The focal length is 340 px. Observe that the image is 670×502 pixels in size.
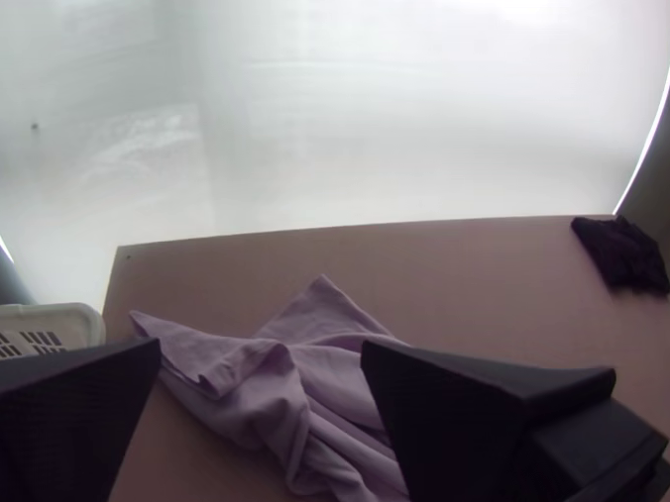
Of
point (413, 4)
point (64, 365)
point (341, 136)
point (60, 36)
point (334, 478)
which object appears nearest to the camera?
point (64, 365)

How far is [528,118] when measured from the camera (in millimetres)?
606

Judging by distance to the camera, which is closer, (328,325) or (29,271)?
(328,325)

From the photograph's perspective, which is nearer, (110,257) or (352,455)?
(352,455)

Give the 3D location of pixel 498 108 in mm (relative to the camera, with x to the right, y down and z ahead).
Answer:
(333, -273, 577)

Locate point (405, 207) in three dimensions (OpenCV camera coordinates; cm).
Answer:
(14.8, -8.9, 69.5)

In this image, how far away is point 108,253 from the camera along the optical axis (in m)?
0.60

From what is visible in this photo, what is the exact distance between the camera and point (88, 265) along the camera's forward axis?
60.4 centimetres

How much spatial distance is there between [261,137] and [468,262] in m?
0.38

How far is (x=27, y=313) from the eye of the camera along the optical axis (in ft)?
1.08

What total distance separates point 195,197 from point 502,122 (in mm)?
618

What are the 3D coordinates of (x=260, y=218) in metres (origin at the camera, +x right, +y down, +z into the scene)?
(-0.140, -0.062, 0.631)

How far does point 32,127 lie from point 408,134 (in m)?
0.66

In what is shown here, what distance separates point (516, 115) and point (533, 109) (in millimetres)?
54

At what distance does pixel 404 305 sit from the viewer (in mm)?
438

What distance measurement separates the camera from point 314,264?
0.47 metres

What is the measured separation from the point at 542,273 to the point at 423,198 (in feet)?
0.94

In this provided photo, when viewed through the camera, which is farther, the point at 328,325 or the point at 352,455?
the point at 328,325

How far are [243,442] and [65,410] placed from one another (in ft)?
0.92

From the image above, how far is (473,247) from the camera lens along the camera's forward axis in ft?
1.76

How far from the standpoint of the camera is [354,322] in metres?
0.41

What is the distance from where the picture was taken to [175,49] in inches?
15.09

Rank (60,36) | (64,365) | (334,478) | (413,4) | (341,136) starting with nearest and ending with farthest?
(64,365), (334,478), (60,36), (413,4), (341,136)
